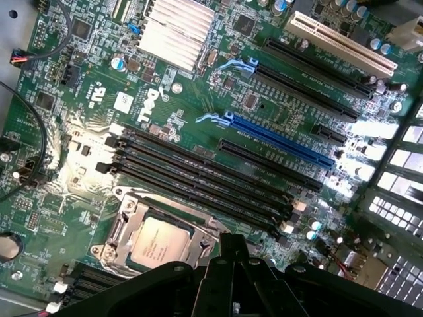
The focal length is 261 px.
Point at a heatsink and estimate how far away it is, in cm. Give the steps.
Position in the image: (172, 33)
Edges: (148, 19), (204, 41)
Size in the image = √((204 − 148)² + (41 − 19)²) = 60 px
Physical size ≈ 4.1 cm
Depth = focal length × physical size ÷ size in the image = 261 × 4.1 ÷ 60 = 17.8 cm
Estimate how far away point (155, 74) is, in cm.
19.1
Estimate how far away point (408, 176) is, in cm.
18.8
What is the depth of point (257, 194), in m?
0.21
